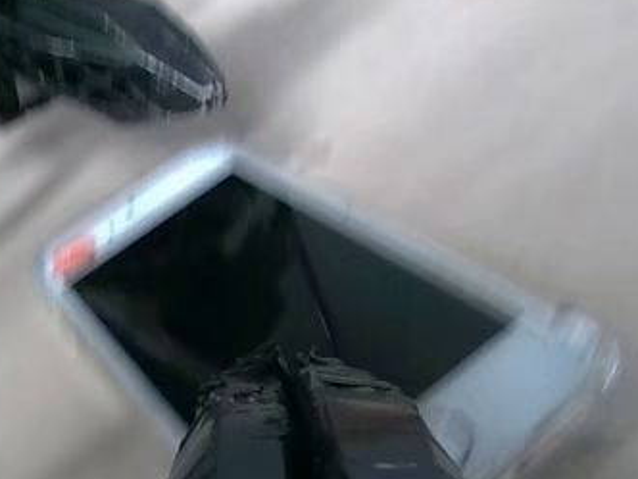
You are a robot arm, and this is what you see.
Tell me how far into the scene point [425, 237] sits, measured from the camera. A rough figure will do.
15 centimeters or so.

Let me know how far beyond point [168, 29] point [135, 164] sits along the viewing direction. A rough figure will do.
3 centimeters, approximately.

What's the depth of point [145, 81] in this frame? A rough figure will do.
Estimated at 17 centimeters.

